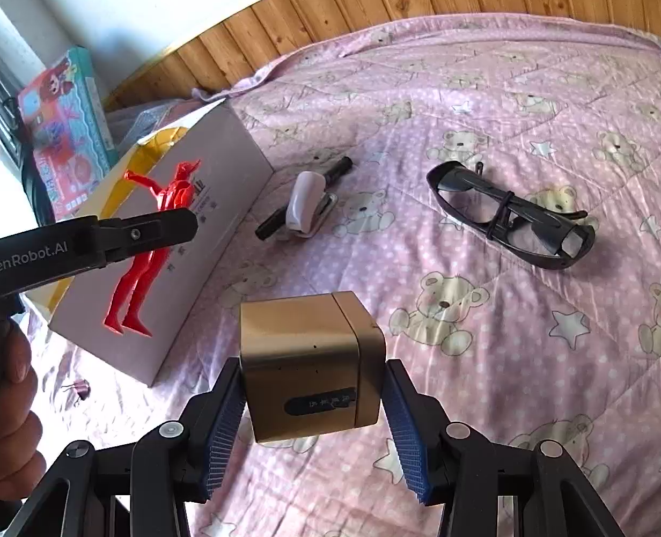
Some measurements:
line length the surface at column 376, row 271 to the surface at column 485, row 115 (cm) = 23.9
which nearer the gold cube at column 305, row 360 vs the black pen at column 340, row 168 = gold cube
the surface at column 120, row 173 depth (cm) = 43.2
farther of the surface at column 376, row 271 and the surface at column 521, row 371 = surface at column 376, row 271
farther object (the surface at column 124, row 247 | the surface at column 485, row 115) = surface at column 485, row 115
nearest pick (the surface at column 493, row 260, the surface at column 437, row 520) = surface at column 437, row 520
